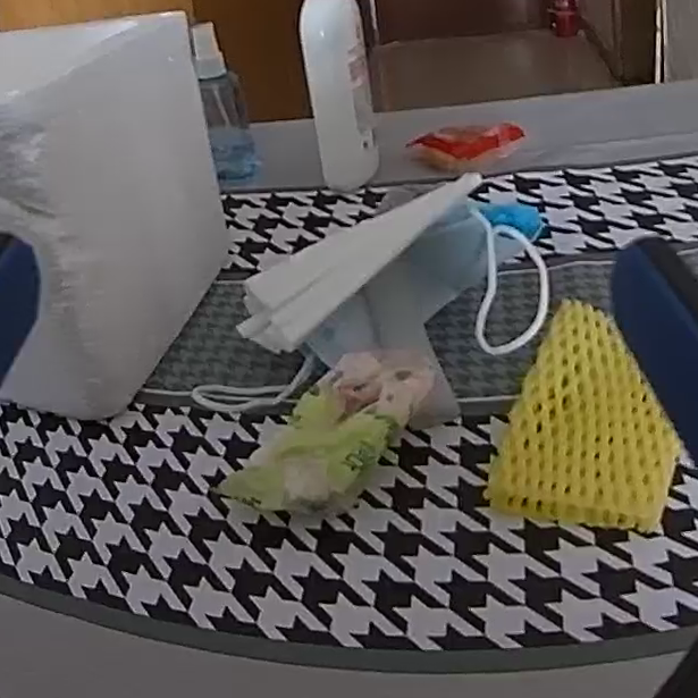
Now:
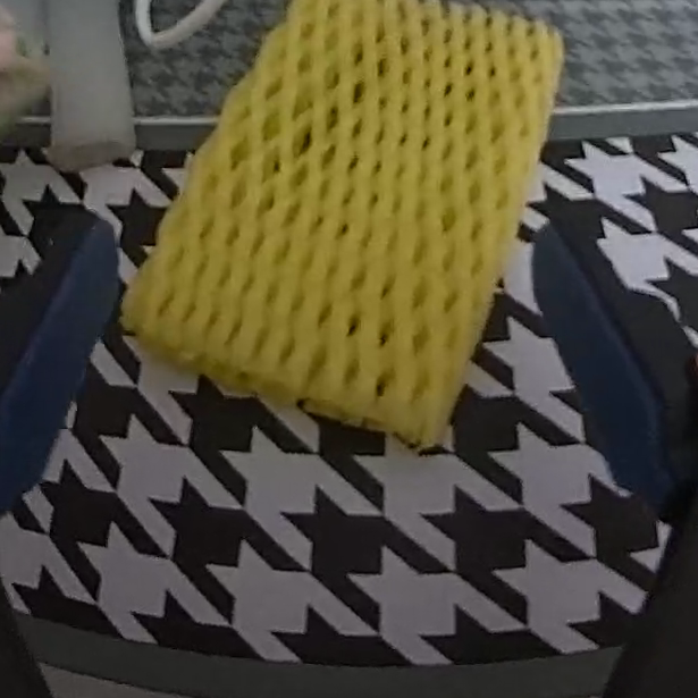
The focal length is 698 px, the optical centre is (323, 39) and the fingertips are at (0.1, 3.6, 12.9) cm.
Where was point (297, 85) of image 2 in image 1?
[562, 372]
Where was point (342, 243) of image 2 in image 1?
[599, 444]
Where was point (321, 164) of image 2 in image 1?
[580, 409]
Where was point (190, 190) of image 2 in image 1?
[514, 427]
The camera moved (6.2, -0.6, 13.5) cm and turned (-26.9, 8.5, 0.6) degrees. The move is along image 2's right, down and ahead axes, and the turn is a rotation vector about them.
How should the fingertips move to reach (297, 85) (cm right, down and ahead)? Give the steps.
In image 1: (562, 372)
Lens distortion: too large to triangulate
Depth by eye ≈ 15.6 cm
Right of the camera = (x - centre x) · depth / focal length = (297 - 323) · 15.6 / 698 = -0.6 cm
Down from the camera = (y - centre y) · depth / focal length = (85 - 39) · 15.6 / 698 = 1.0 cm
From the fingertips = (right, down, depth) - fingertips = (-0.6, 1.0, 15.6) - (0.1, 3.6, 12.9) = (-0.7, -2.6, 2.7) cm
Between the fingers? no
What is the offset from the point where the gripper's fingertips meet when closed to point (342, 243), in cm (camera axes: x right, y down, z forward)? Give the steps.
In image 1: (599, 444)
Lens distortion: too large to triangulate
Depth by eye ≈ 13.0 cm
Right of the camera = (x - centre x) · depth / focal length = (342 - 323) · 13.0 / 698 = 0.4 cm
Down from the camera = (y - centre y) · depth / focal length = (243 - 39) · 13.0 / 698 = 3.8 cm
From the fingertips = (right, down, depth) - fingertips = (0.4, 3.8, 13.0) - (0.1, 3.6, 12.9) = (0.3, 0.2, 0.1) cm
Between the fingers? yes
